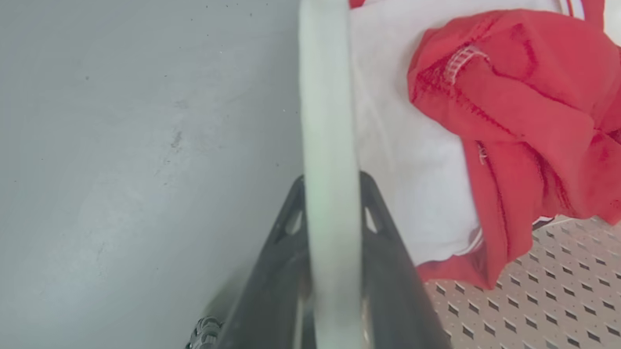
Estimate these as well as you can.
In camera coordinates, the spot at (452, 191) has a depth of 0.188 meters.
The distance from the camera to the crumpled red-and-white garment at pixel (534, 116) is 0.164 meters.
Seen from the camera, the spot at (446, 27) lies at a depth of 0.169 meters.
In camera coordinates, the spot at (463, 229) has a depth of 0.191 meters.
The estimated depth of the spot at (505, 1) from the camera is 0.186 meters.
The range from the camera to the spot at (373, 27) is 0.185 meters.
